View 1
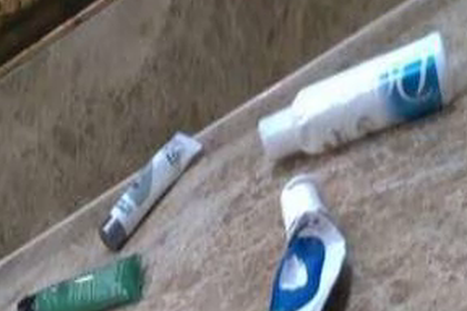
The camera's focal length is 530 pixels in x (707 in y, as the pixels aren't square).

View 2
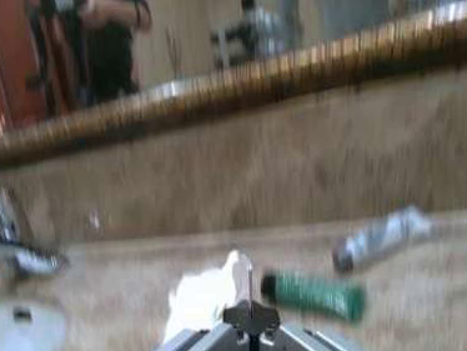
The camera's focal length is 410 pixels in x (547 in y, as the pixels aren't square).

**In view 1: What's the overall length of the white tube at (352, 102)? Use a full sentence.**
The length of the white tube at (352, 102) is about 14 cm.

